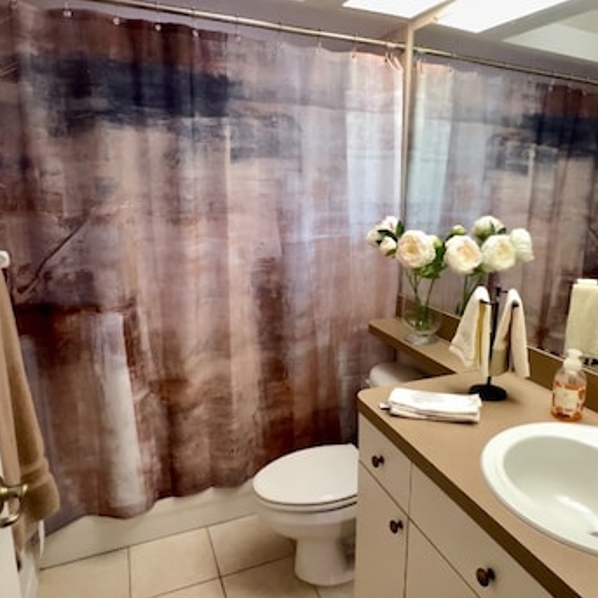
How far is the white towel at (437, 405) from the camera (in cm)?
123.1
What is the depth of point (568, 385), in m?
1.21
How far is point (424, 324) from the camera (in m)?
1.83
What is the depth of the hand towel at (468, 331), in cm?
132.0
